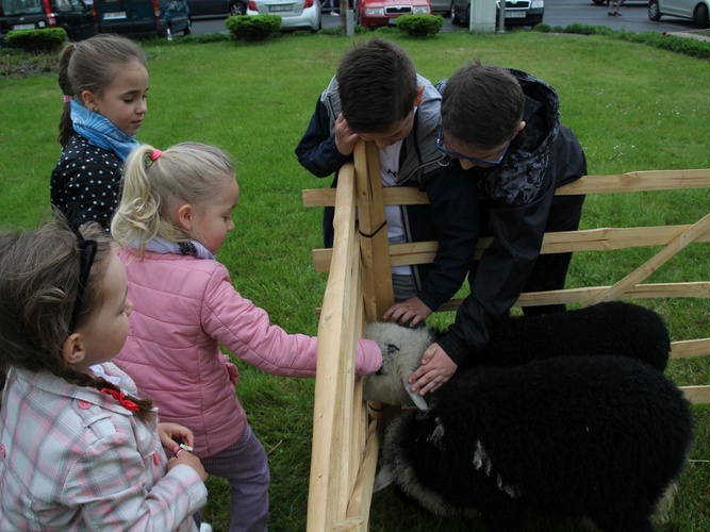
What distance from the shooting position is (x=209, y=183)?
6.72ft

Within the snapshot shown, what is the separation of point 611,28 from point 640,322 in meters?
17.8

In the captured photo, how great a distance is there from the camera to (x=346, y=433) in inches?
68.0

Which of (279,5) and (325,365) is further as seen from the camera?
(279,5)

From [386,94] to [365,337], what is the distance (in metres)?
1.00

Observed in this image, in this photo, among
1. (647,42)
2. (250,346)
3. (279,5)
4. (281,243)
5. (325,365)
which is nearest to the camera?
(325,365)

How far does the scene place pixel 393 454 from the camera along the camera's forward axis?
262cm

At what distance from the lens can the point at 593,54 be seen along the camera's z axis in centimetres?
1362

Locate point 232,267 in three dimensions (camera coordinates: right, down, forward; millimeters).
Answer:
(-948, 12, 4889)

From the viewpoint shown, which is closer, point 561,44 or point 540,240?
point 540,240

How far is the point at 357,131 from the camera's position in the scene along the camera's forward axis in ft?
7.45

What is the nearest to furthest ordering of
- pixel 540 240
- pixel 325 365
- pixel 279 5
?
1. pixel 325 365
2. pixel 540 240
3. pixel 279 5

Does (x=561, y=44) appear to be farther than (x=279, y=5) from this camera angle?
No

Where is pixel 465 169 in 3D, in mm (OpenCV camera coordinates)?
(426, -371, 2429)

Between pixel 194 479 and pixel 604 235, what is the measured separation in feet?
6.64

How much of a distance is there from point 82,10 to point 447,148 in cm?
1863

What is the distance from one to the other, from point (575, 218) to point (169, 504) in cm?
221

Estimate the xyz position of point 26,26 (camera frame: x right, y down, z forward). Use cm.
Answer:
(-905, -660, 1738)

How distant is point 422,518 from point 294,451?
80 cm

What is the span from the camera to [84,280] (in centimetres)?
144

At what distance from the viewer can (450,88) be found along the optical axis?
2.25 metres

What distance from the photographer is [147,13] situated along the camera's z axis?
17797mm

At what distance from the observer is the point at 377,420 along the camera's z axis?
286 cm
